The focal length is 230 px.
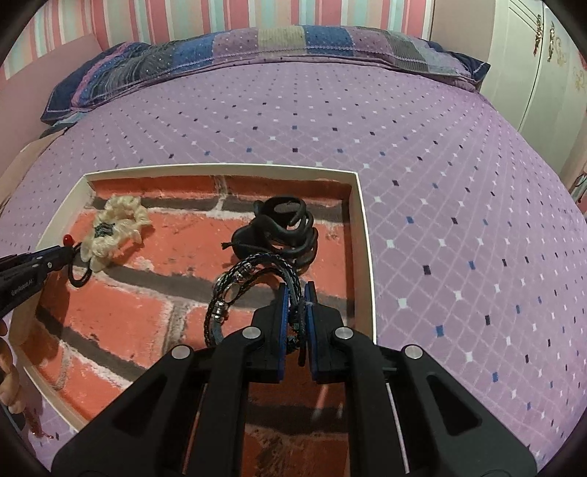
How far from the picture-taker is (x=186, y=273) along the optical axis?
0.154 meters

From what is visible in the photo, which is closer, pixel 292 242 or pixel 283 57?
pixel 292 242

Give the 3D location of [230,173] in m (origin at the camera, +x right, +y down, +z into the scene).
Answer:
(-0.054, -0.052, 0.186)

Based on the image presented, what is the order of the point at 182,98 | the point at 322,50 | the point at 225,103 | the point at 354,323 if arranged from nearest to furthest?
1. the point at 354,323
2. the point at 225,103
3. the point at 182,98
4. the point at 322,50

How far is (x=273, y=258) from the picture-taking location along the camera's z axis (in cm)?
13.3

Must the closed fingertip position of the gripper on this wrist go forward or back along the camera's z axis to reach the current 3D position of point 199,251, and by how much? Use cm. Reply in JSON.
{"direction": "forward", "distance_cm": 3.6}

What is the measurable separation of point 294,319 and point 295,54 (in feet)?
2.580

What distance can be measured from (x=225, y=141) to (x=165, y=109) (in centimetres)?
25.3

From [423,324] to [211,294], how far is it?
0.148 metres

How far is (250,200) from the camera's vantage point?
19.6 centimetres

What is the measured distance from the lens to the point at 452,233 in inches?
6.77

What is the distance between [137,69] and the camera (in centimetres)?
55.5

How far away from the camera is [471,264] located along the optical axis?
15.2 cm

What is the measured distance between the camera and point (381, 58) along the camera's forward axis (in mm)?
578

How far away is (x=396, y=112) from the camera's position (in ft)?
1.070

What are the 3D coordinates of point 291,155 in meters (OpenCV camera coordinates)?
(-0.001, -0.085, 0.238)

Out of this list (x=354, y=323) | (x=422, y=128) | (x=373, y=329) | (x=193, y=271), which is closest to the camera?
(x=373, y=329)

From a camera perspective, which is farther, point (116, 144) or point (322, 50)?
point (322, 50)

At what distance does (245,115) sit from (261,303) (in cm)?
28.4

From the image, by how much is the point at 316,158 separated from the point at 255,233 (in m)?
0.132

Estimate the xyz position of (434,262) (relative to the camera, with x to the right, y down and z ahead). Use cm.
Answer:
(11.4, 2.3, 15.6)

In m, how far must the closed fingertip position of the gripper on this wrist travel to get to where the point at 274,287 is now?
0.024

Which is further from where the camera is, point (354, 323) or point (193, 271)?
point (193, 271)

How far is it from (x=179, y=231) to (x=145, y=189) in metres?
0.082

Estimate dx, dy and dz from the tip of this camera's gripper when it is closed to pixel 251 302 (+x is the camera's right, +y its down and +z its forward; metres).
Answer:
(-0.029, 0.009, 0.013)

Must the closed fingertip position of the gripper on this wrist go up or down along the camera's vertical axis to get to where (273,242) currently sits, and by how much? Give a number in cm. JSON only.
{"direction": "up", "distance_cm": 3.1}

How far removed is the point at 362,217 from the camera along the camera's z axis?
0.475 ft
